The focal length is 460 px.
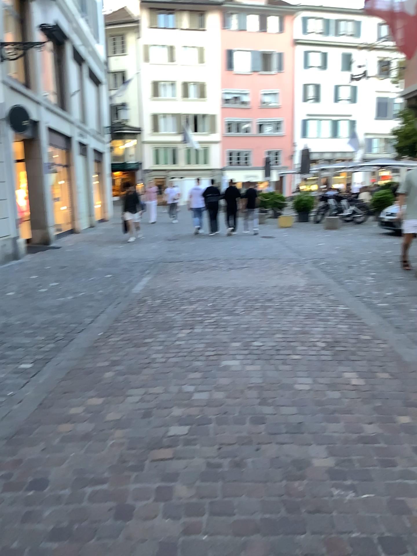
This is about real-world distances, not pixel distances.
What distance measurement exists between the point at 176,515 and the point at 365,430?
3.76 feet

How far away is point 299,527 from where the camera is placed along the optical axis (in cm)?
174

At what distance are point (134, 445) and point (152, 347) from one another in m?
1.55

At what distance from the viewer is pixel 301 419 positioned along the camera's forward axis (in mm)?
2574

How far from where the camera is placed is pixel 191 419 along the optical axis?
8.59 feet

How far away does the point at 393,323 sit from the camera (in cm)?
440

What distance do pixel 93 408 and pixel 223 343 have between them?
4.55 feet

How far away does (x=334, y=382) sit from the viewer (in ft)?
10.1

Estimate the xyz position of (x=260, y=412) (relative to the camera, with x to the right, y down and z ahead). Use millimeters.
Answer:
(305, 811, 2666)

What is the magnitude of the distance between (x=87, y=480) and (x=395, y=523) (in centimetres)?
131

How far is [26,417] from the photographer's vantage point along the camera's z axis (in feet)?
9.16

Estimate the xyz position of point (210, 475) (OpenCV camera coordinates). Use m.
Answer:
(0.01, 0.92, 2.08)

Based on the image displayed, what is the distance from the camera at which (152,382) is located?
3168 mm

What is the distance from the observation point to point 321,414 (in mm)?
2619

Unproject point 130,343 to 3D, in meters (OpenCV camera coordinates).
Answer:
(-0.68, 0.62, 4.04)

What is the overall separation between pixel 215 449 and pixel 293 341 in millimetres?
1782

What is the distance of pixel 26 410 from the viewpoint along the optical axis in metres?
2.88
